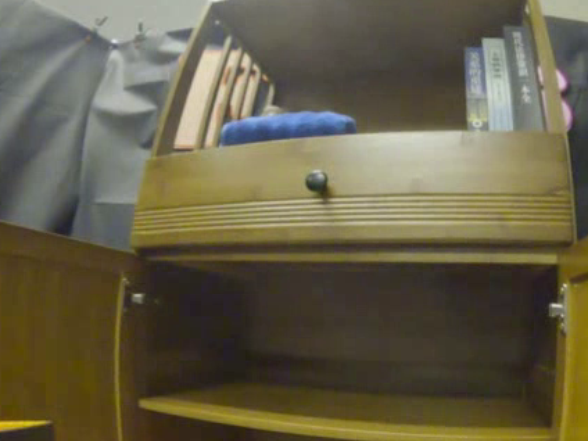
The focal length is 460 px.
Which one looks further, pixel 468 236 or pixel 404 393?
pixel 404 393

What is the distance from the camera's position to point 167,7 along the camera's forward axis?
2.471m

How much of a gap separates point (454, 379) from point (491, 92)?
61.1 cm

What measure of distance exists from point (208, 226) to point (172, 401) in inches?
11.80

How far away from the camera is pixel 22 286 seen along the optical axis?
451 mm

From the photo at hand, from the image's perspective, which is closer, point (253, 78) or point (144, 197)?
point (144, 197)

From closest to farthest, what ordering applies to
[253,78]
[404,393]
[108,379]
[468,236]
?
[468,236] → [108,379] → [404,393] → [253,78]

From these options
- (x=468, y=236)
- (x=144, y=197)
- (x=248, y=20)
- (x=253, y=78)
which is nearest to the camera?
(x=468, y=236)

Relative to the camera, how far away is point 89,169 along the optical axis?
1.089 m

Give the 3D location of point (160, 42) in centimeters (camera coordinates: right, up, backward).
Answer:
(-46.5, 66.6, -131.9)

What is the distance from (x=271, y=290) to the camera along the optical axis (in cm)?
95.5

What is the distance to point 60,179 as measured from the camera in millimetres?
996

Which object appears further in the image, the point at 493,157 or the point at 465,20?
the point at 465,20

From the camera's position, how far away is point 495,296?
784 mm

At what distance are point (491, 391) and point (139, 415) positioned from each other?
2.105 ft

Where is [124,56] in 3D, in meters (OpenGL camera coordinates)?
(-0.581, 0.621, -1.309)

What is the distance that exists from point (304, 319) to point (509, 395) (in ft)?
1.494

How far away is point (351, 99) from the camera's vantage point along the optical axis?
1090 mm

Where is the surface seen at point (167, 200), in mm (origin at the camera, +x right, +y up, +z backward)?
(-186, 38, -633)

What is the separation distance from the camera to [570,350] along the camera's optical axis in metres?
0.367

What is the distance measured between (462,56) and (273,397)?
91.9 cm

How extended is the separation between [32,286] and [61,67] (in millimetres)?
892

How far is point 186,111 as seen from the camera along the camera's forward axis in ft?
2.939
